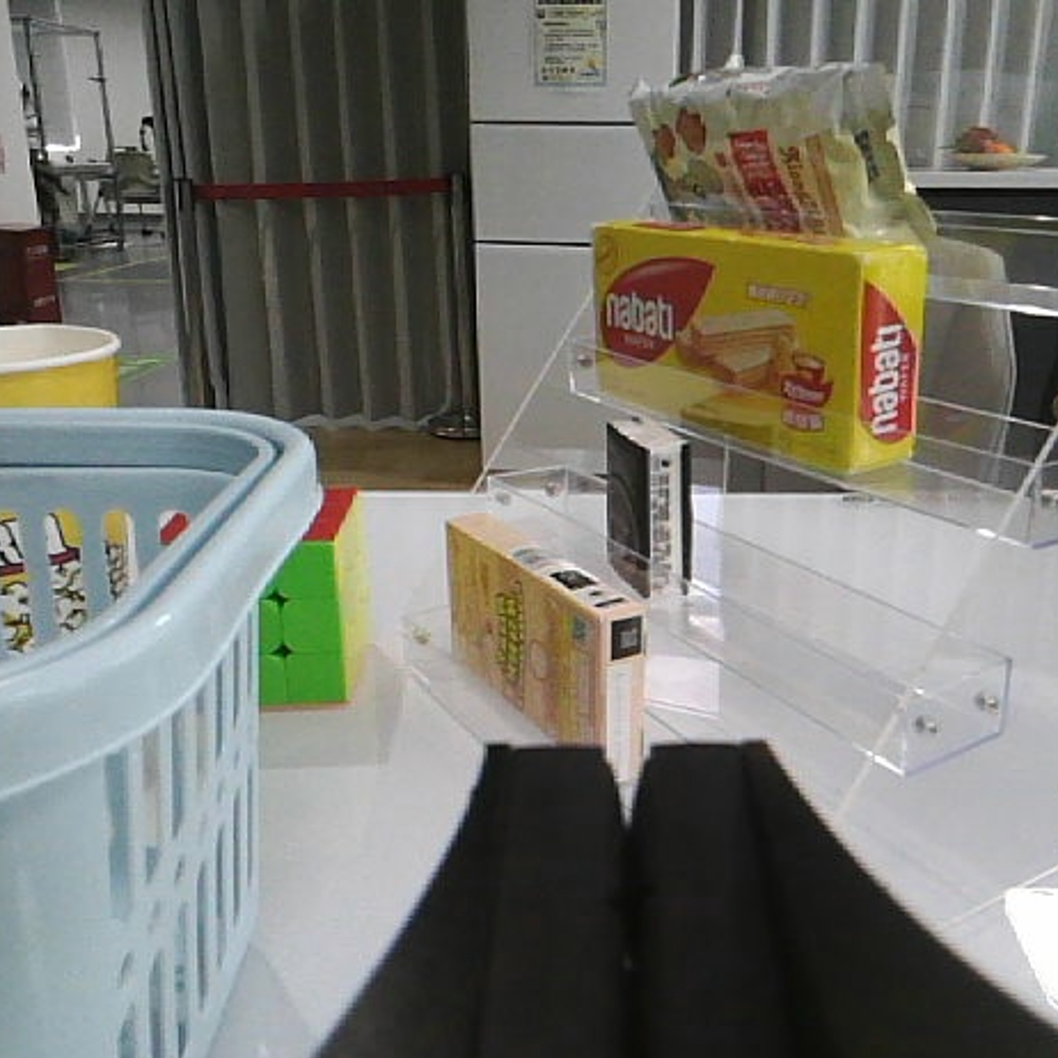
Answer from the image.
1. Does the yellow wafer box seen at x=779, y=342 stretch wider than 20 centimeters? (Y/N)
N
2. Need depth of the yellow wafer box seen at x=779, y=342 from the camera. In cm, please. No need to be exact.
48 centimeters
